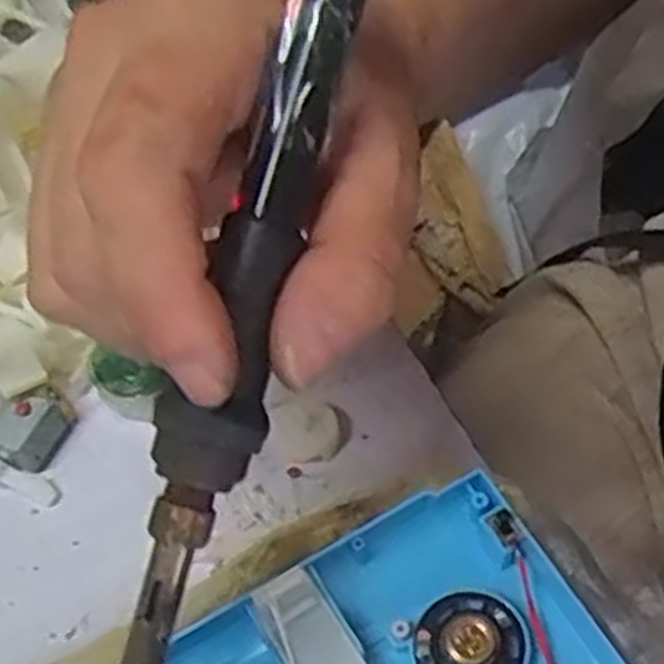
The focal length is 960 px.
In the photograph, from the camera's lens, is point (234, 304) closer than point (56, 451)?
Yes

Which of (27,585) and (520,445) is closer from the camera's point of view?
(27,585)

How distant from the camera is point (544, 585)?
24.7cm

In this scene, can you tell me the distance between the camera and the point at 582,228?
542mm

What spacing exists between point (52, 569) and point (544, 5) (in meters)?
0.242

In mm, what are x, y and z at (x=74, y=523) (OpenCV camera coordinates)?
(-82, 62, 306)

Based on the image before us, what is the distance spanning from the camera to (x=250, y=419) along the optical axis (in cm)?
19.2

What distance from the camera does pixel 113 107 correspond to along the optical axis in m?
0.179

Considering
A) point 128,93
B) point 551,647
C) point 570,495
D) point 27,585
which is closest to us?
point 128,93

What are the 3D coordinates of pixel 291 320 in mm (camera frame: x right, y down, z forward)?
(-8, -1, 189)

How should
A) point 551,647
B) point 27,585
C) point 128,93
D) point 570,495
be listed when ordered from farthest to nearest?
1. point 570,495
2. point 27,585
3. point 551,647
4. point 128,93

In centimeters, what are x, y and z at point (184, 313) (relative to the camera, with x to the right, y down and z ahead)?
(-2.6, -0.2, 17.7)

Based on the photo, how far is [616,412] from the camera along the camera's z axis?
372mm

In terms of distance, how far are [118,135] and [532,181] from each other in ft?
1.352

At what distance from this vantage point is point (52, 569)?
297mm

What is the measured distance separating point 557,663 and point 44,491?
6.73 inches

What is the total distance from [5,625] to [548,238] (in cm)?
37.4

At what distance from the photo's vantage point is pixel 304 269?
19.3 centimetres

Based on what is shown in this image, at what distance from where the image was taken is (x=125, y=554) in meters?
0.299

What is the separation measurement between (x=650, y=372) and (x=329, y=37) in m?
0.230

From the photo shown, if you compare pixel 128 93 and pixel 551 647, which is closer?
pixel 128 93

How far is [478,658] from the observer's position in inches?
9.05

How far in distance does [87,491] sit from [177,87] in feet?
0.556
